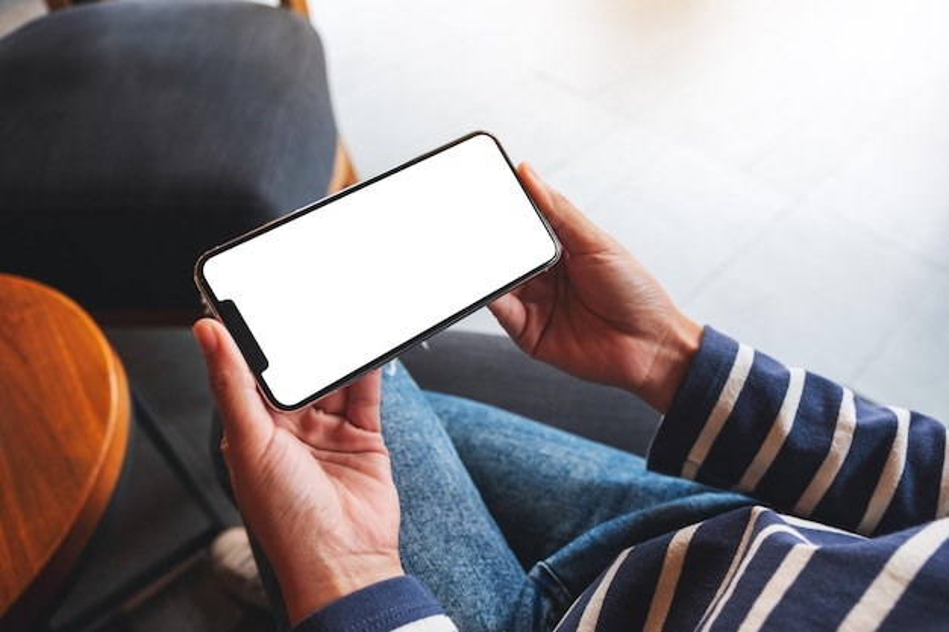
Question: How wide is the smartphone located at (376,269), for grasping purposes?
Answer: roughly 7.3 centimetres

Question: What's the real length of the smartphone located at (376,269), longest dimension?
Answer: roughly 14.2 centimetres

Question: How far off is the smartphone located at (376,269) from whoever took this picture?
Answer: roughly 42.0 centimetres

